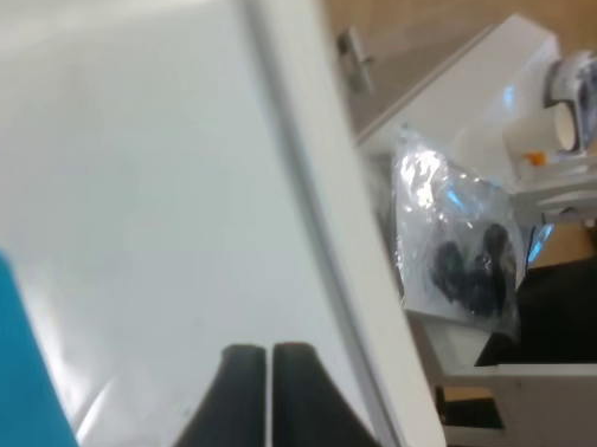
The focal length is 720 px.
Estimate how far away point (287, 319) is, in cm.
39.8
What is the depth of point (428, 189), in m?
0.786
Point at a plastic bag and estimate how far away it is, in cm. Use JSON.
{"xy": [459, 240], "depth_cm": 82.5}
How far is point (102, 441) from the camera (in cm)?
29.3
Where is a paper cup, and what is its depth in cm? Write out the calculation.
Pixel: (547, 131)
Endpoints: (505, 133), (575, 126)
Size in pixels = sqrt((575 - 505)^2 + (133 - 126)^2) = 70 px
Real size: about 9.6 cm
Depth = focal length * real size / size in pixels = 720 * 9.6 / 70 = 98.7 cm
